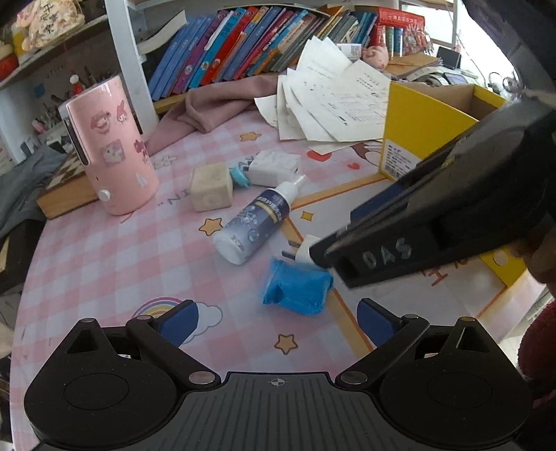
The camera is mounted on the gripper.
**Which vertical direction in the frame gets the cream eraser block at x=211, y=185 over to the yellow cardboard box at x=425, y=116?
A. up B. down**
A

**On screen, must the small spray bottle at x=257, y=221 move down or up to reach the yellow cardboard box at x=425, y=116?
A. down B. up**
B

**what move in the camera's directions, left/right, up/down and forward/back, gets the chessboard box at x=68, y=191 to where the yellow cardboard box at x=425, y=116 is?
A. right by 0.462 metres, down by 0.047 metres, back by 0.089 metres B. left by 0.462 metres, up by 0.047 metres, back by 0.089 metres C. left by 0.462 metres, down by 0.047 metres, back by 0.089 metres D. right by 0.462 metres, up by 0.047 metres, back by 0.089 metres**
D

